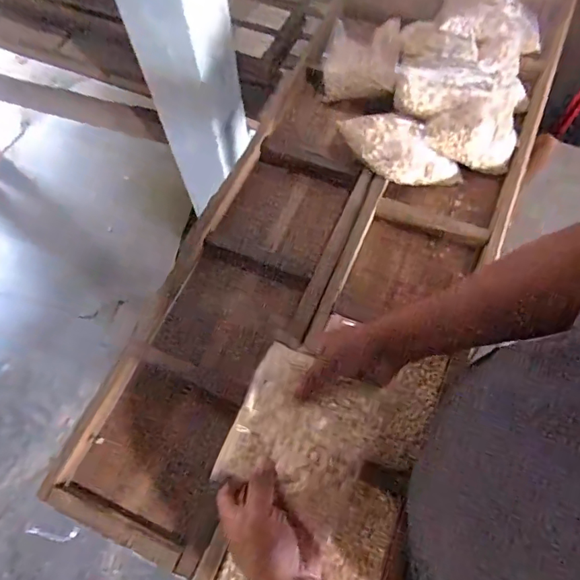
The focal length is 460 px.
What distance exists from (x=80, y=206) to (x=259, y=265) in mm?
1340

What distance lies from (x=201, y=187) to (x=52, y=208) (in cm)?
94.3

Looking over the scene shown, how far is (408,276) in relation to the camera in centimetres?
70.8

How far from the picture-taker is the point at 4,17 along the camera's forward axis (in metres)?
1.253

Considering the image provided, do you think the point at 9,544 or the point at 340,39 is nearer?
the point at 340,39

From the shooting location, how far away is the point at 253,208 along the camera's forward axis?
77.1cm

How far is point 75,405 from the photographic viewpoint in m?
1.520

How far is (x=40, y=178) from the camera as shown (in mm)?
1835

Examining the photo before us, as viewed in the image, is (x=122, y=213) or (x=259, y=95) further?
(x=122, y=213)

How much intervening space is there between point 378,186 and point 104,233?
1.350m

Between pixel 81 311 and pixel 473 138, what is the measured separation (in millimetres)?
1419

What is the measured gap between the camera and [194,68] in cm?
91.5

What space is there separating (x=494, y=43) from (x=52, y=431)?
5.192ft

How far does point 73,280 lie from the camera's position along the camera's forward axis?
173.0cm

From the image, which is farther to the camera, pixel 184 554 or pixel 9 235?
pixel 9 235

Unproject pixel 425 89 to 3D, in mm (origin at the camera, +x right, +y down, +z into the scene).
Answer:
(214, -316, 724)

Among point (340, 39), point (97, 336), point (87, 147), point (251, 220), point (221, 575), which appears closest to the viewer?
point (221, 575)

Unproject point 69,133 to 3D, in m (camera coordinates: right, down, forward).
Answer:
(-0.872, -0.619, 1.812)

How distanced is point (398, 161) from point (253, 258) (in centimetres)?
27.2

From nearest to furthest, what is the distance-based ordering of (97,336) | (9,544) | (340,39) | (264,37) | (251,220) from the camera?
(251,220) → (340,39) → (264,37) → (9,544) → (97,336)

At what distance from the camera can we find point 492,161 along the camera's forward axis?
74.4 centimetres

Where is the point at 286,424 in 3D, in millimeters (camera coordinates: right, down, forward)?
(-3, 149, 504)

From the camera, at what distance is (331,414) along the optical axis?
1.682ft
